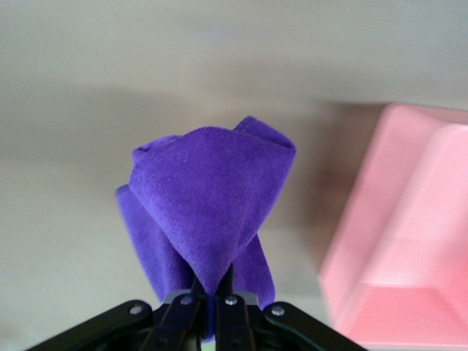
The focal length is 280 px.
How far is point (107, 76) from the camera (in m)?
0.287
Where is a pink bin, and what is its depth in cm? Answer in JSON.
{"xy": [393, 272], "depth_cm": 45.9}
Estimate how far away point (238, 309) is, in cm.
11.0
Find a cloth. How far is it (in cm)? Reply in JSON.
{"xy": [197, 199], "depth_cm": 15.3}
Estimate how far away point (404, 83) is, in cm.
30.8
